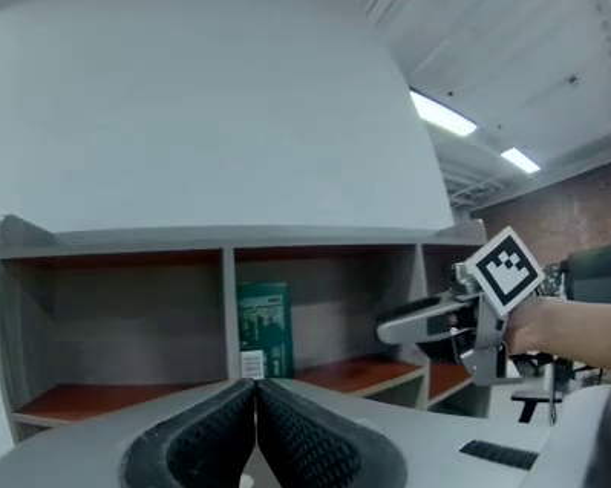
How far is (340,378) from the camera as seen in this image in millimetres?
349

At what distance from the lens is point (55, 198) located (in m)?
0.28

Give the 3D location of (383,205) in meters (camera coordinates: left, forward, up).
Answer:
(-0.191, 0.573, 0.093)

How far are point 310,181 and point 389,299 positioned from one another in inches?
11.42

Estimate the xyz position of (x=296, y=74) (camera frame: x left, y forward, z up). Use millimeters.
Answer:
(5, 570, 463)

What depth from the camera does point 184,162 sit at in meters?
0.40

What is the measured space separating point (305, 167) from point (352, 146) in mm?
161

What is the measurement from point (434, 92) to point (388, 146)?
2221 millimetres

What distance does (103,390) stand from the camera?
23.5 centimetres

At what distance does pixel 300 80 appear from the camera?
0.57 m

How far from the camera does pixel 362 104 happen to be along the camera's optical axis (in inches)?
25.11

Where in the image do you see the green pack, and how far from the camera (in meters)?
(264, 329), 0.311 meters

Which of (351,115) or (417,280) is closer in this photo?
(417,280)

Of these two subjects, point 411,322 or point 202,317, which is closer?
point 411,322

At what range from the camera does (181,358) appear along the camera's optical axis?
323 millimetres

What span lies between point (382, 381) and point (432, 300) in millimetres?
153

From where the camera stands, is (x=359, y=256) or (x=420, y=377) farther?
(x=359, y=256)

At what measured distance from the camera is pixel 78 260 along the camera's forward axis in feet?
0.71
